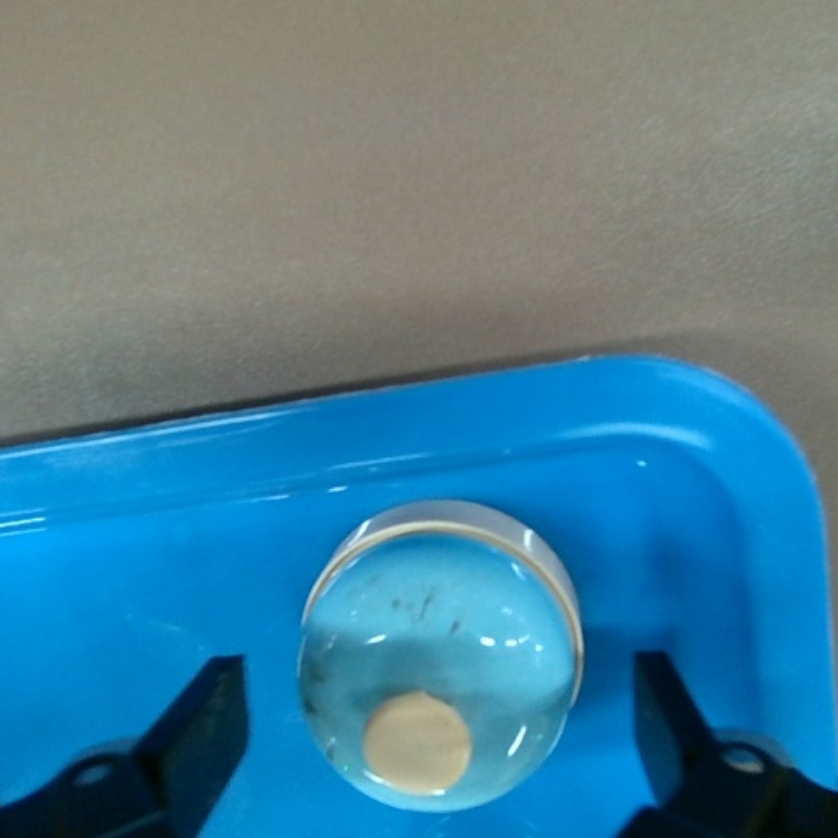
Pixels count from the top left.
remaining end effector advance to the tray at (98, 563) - 6 millimetres
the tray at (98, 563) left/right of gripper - left
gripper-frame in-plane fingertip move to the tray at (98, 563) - left by 85 millimetres; up by 24 millimetres
